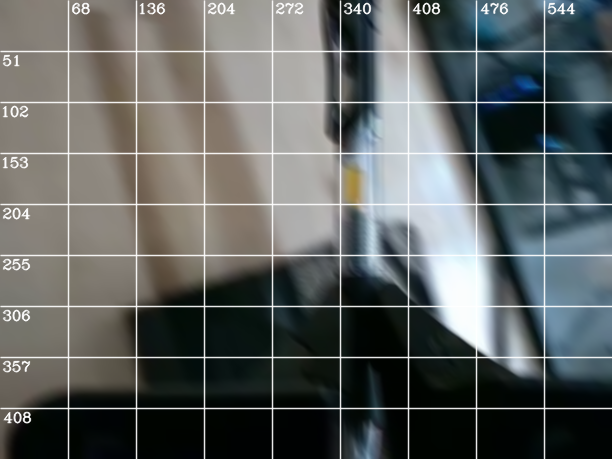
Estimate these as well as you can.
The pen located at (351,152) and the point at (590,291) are 360 centimetres apart.
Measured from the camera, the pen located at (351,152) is 10 centimetres away.
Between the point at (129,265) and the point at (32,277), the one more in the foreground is the point at (32,277).
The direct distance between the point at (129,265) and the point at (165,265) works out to 2 centimetres.
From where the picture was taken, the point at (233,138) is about 28 centimetres away.
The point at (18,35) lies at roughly 21 centimetres from the camera.
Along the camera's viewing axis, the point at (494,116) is 290 centimetres out.
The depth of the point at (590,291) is 298 centimetres.
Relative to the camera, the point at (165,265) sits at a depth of 22 centimetres.
